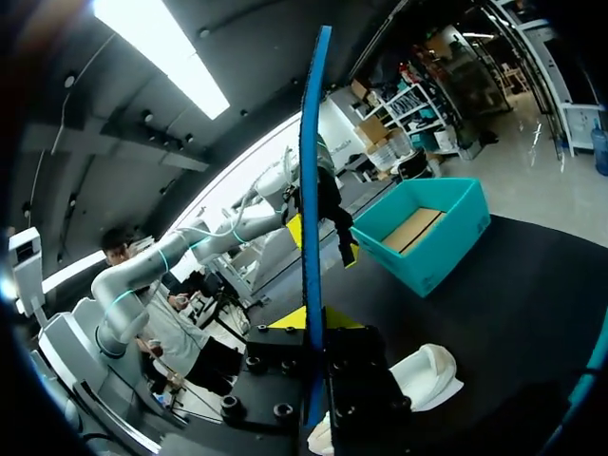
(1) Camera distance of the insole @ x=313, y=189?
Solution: Around 0.08 m
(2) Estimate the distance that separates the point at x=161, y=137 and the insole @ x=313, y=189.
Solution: Around 3.65 m
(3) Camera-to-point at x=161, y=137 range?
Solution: Around 2.21 m
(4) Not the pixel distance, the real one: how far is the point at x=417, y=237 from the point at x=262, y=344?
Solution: Around 0.64 m
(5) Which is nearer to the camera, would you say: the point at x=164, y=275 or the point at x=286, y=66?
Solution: The point at x=164, y=275
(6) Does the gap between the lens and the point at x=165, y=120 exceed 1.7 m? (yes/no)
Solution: Yes
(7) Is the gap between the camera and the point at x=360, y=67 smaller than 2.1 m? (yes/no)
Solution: No
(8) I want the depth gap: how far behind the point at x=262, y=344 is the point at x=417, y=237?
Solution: Around 0.53 m
